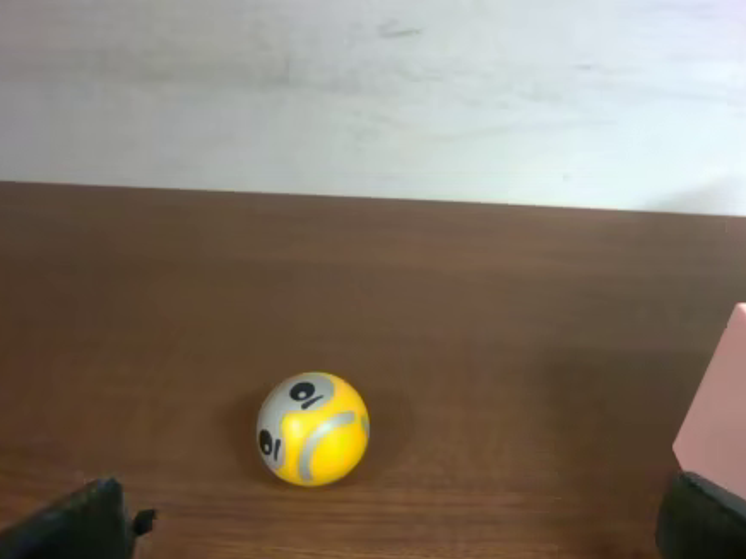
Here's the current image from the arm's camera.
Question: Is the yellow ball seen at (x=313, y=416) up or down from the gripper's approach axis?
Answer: Down.

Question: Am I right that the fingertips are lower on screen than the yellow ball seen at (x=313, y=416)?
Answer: Yes.

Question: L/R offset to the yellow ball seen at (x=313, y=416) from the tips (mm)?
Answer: Left 43 mm.

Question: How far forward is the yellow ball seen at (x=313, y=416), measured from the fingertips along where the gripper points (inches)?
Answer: About 6.0 in.

